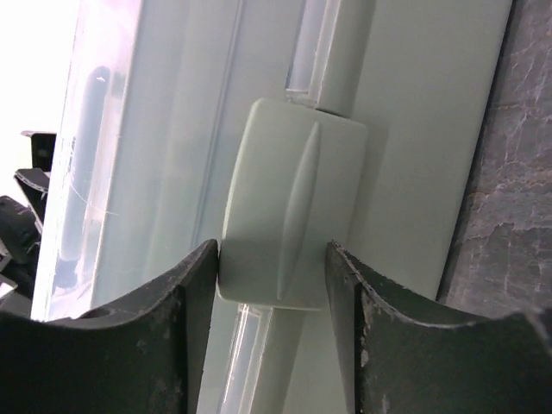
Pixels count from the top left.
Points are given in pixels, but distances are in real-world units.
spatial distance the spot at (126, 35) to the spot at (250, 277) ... 12.2 cm
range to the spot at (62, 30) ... 59.7 cm
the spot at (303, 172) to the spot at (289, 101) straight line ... 4.0 cm
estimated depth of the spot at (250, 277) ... 14.4 cm
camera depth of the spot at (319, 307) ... 15.5 cm
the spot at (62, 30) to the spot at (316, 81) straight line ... 65.2 cm
